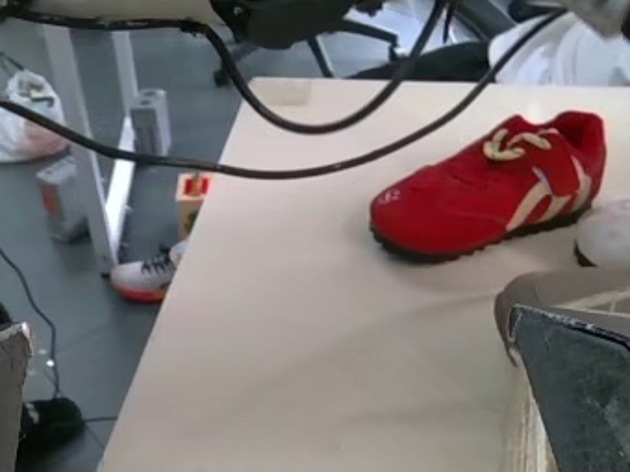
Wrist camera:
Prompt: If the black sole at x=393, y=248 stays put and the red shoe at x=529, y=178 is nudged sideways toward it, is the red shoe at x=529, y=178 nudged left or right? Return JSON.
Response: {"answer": "left"}

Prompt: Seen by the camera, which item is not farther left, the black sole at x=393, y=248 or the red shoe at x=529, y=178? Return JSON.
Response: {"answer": "the red shoe"}

